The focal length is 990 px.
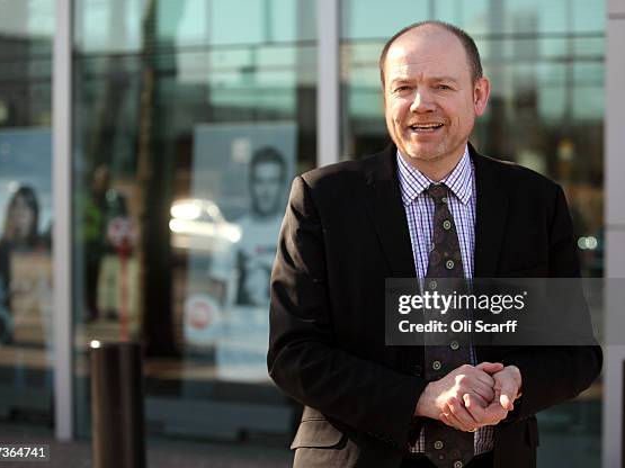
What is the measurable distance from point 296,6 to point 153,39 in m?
1.15

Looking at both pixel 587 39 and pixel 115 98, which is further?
pixel 115 98

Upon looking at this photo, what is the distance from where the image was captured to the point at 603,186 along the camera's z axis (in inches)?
240

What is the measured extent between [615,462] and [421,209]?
4251mm

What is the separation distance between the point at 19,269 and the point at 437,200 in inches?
234

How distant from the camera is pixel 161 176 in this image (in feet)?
23.8

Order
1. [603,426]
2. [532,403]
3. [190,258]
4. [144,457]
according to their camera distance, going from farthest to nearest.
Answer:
1. [190,258]
2. [603,426]
3. [144,457]
4. [532,403]

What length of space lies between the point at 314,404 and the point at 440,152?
628mm

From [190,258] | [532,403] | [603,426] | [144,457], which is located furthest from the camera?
[190,258]

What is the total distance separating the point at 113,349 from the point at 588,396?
330 centimetres

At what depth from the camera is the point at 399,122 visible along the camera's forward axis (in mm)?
2215

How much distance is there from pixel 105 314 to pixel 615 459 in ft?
12.3

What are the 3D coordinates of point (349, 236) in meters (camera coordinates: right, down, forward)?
(0.08, 0.01, 2.21)

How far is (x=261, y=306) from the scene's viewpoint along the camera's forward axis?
705 centimetres

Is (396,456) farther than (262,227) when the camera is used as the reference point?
No

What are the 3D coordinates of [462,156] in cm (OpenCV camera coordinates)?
(35, -18, 234)

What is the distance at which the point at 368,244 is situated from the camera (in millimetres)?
2210

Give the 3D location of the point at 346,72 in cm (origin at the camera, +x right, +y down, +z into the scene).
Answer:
(23, -108, 663)

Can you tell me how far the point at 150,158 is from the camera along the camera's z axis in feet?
23.9

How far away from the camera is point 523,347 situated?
2255 mm

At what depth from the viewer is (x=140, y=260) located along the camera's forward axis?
24.2ft

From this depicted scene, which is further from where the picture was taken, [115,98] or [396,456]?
[115,98]

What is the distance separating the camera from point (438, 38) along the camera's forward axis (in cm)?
218
